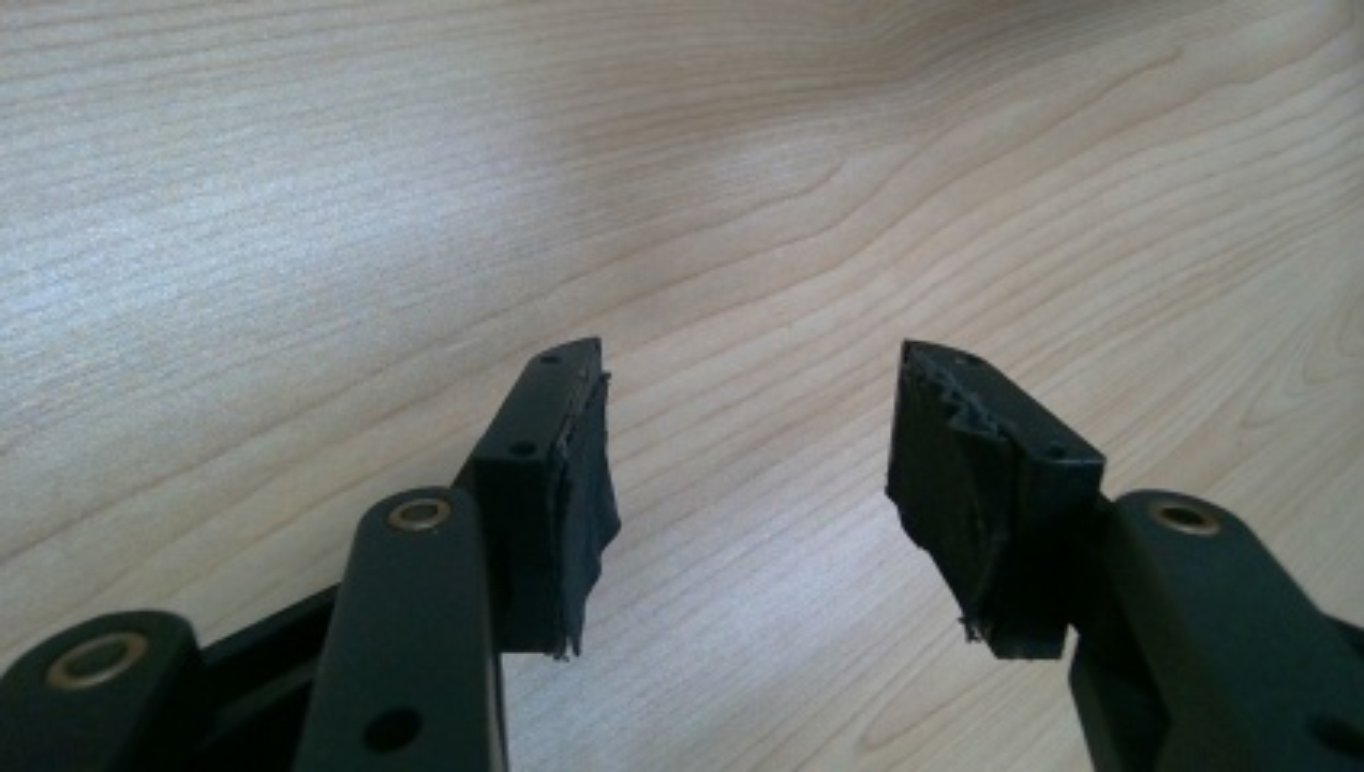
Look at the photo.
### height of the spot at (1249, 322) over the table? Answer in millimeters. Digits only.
0

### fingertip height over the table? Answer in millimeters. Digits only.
37

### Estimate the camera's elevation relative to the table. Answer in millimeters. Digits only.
133

